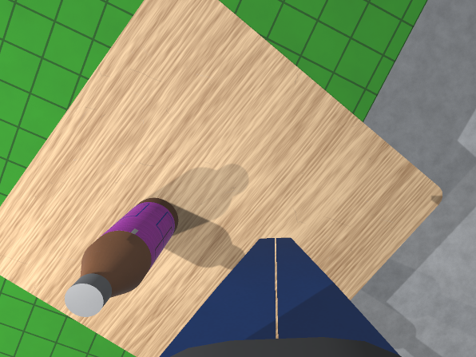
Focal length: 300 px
**Question:** how much do i slide the jaws over and up or down so they're lined up on the bottle
Report lengths in cm.
**Answer:** left: 13.7 cm, then down: 8.0 cm

**Question:** Compute the x-y correction (end-effector frame, no approach) needed to point the gripper at the point at 338,44. Report lengths in cm.
**Answer:** right: 7.8 cm, then up: 12.1 cm

**Question:** How much approach distance remains between the fingertips and the bottle? Report lengths in cm.
**Answer:** 12.5 cm

**Question:** What is the distance between the camera and the point at 68,148? Report lengths in cm.
**Answer:** 36.5 cm

**Question:** How far is the point at 77,232 displaced sideways from the gripper fingers? Report lengths in cm.
**Answer:** left: 25.3 cm

